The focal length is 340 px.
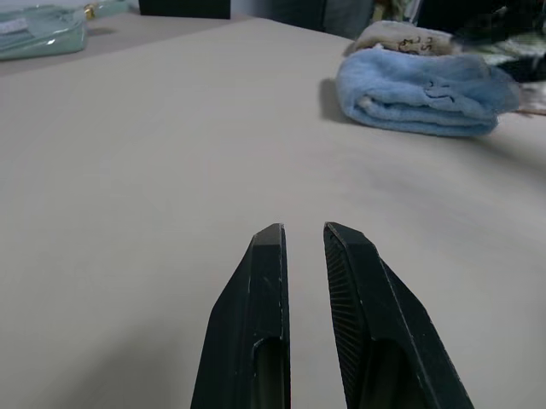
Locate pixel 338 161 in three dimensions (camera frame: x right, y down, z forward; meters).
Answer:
(0.052, -0.037, 0.273)

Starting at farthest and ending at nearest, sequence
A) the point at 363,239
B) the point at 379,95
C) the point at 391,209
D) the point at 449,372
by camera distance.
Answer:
the point at 379,95, the point at 391,209, the point at 363,239, the point at 449,372

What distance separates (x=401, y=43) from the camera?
49.0 centimetres

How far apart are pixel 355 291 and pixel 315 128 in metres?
0.27

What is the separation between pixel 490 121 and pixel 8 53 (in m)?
0.52

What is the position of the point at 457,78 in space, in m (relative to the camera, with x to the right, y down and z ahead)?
(0.177, -0.124, 0.321)

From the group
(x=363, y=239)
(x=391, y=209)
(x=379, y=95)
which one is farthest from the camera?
(x=379, y=95)

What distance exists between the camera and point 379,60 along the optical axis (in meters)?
0.37

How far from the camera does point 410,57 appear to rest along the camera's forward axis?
0.36 metres

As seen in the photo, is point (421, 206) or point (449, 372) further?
point (421, 206)

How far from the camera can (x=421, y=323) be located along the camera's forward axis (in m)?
0.06

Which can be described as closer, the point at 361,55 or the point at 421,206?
the point at 421,206

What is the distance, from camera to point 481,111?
0.31 m

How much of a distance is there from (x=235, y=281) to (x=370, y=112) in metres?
0.29

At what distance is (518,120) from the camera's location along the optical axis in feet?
1.30

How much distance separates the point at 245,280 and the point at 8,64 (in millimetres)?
454

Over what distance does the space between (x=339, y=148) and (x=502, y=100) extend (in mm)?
160

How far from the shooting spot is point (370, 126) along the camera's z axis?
1.097 ft

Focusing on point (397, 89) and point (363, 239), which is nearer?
point (363, 239)

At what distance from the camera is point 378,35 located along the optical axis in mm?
501

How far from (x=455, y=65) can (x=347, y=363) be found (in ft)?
1.15

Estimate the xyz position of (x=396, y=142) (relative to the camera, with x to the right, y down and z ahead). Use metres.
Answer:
(0.114, -0.060, 0.313)

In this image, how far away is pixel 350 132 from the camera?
1.044 feet
